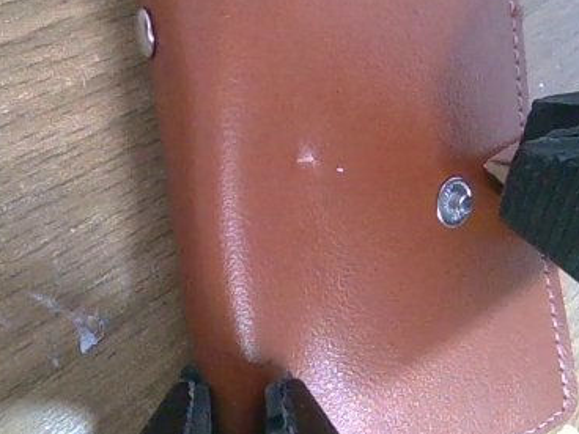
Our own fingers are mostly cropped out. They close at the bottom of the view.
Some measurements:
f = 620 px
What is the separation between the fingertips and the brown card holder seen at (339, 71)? The brown card holder is 2.2 inches away.
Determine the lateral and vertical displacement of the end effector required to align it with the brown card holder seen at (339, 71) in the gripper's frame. Shift 0.6 inches right and 2.0 inches up.
